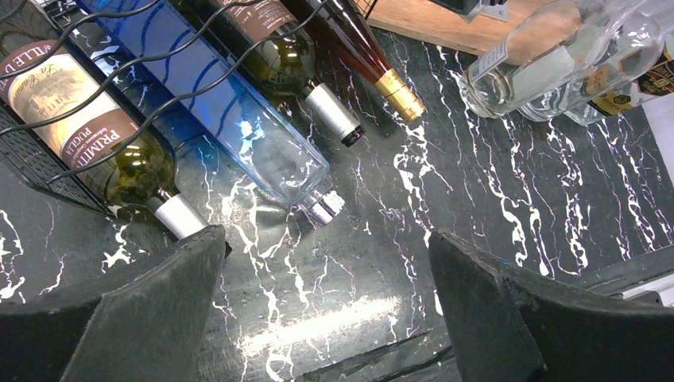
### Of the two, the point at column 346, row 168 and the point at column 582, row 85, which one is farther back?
the point at column 582, row 85

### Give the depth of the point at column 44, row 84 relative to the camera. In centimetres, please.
25.8 centimeters

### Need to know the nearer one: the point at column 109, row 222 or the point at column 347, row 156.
the point at column 109, row 222

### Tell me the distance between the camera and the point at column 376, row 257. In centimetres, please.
40.2 centimeters

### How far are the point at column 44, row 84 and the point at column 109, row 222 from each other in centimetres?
12.9 centimeters

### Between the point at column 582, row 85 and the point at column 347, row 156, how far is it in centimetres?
36.4 centimeters

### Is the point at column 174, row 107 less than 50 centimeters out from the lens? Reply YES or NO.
YES

